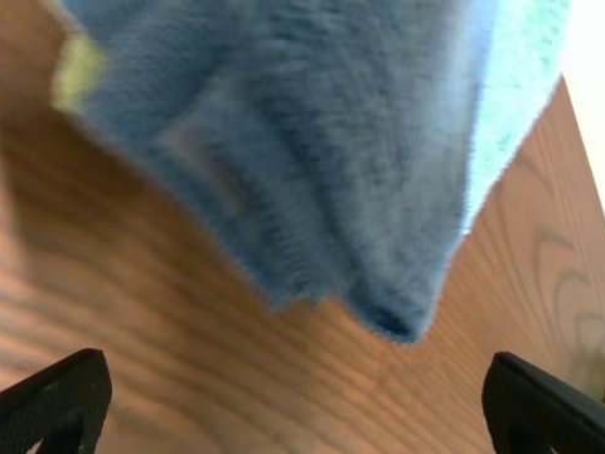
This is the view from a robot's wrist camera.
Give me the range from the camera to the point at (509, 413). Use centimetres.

9

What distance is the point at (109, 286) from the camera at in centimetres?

15

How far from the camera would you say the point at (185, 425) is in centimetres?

19

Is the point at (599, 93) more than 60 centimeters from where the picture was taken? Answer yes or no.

no

